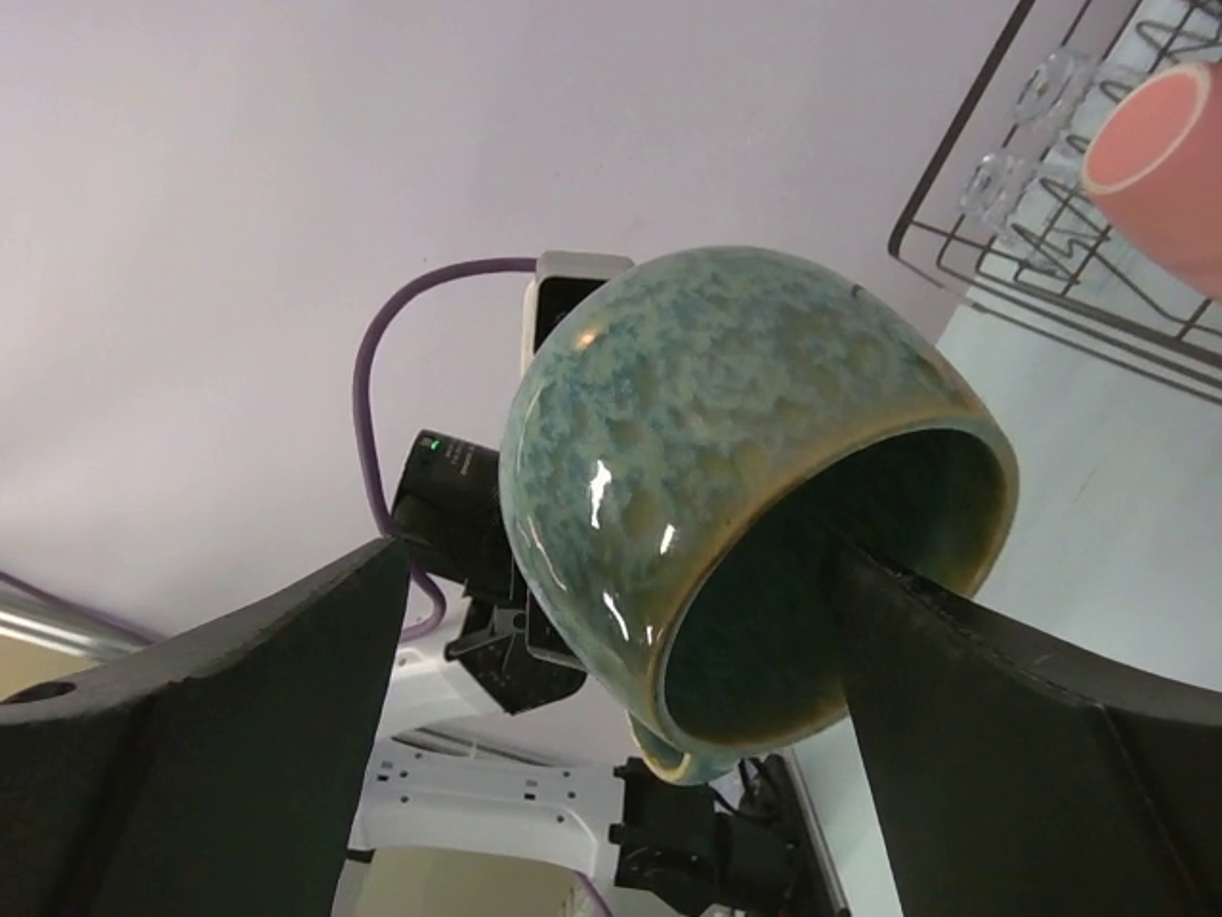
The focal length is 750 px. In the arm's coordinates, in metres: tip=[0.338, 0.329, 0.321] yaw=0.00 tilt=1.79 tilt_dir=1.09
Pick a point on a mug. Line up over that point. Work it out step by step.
Mug: pixel (732, 411)
Spot straight below the gripper: right of the picture
Gap right in the picture ≈ 0.039 m, after correcting for the viewing angle (in raw pixels, the point is left of the landing spot)
Gap up in the picture ≈ -0.016 m
Picture right, in the arm's axes = (cos(yaw), sin(yaw)) = (cos(0.00), sin(0.00)) = (1.000, 0.000)
Picture up, in the arm's axes = (-sin(yaw), cos(yaw)) = (0.000, 1.000)
Move = gap right × picture right + gap up × picture up = 0.039 × (1.000, 0.000) + (-0.016) × (0.000, 1.000) = (0.039, -0.016) m
Target = tip + move = (0.338, 0.329) + (0.039, -0.016) = (0.377, 0.313) m
Distance to move = √(0.039² + (-0.016)²) = 0.042 m
Lined up before the move (within 0.02 m)? 0.042 ≥ 0.02, so no
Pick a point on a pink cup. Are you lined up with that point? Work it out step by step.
Pink cup: pixel (1152, 167)
Spot straight below the gripper: right of the picture
Gap right in the picture ≈ 0.162 m, after correcting for the viewing angle (in raw pixels, the point is left of the landing spot)
Gap up in the picture ≈ 0.192 m
Picture right, in the arm's axes = (cos(yaw), sin(yaw)) = (cos(0.00), sin(0.00)) = (1.000, 0.000)
Picture up, in the arm's axes = (-sin(yaw), cos(yaw)) = (0.000, 1.000)
Move = gap right × picture right + gap up × picture up = 0.162 × (1.000, 0.000) + 0.192 × (0.000, 1.000) = (0.162, 0.192) m
Target = tip + move = (0.338, 0.329) + (0.162, 0.192) = (0.500, 0.521) m
Distance to move = √(0.162² + 0.192²) = 0.251 m
Lined up (within 0.02 m)? 0.251 ≥ 0.02, so no
